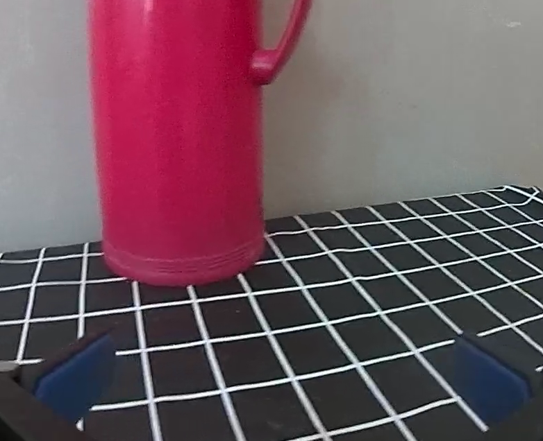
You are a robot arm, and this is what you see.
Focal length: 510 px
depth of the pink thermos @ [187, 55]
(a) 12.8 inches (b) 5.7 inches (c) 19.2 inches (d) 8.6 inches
a
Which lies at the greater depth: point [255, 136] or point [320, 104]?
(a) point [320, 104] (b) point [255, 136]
a
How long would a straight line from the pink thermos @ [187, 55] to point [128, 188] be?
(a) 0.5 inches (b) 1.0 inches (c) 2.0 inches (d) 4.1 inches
d
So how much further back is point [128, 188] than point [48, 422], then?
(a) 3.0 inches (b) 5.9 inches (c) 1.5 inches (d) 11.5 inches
d
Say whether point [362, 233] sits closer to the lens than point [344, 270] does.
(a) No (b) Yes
a
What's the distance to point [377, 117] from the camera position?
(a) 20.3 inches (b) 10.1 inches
a
